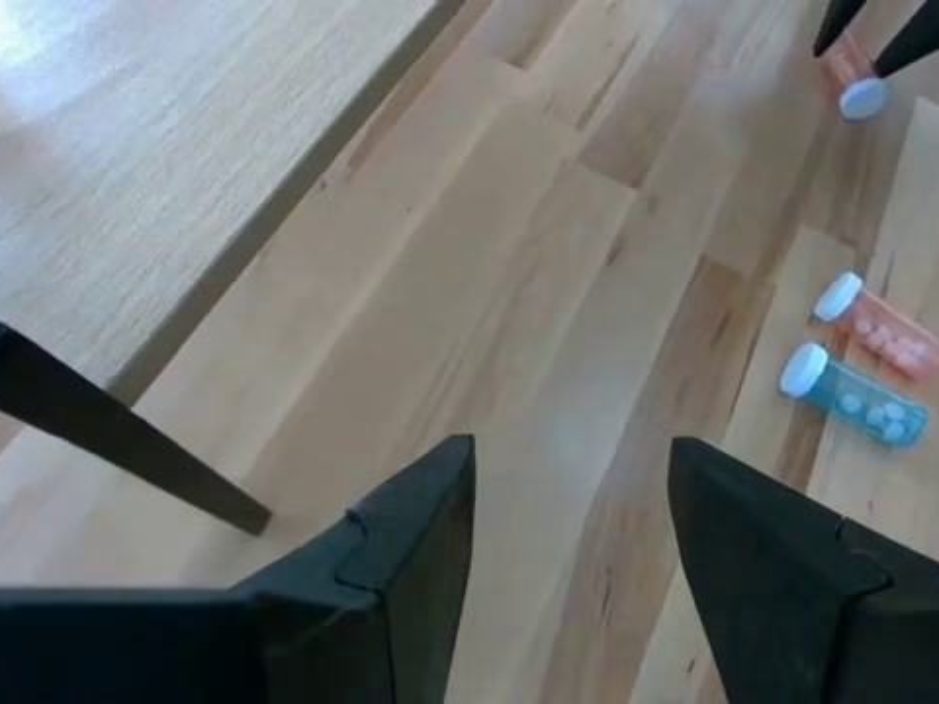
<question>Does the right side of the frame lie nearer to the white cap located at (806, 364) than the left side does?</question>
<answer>yes</answer>
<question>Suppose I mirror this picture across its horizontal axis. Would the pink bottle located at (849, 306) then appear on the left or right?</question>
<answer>right</answer>
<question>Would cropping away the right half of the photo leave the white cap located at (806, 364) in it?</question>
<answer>no</answer>
